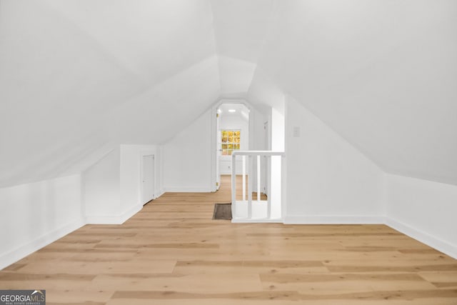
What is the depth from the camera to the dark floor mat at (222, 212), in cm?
377.5
